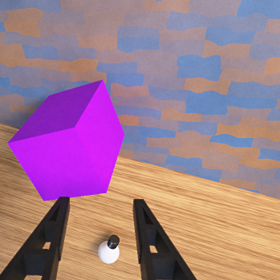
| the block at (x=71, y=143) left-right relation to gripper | left |
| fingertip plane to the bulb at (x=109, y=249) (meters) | 0.116 |
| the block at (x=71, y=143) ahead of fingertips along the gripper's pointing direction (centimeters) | 3.7 |
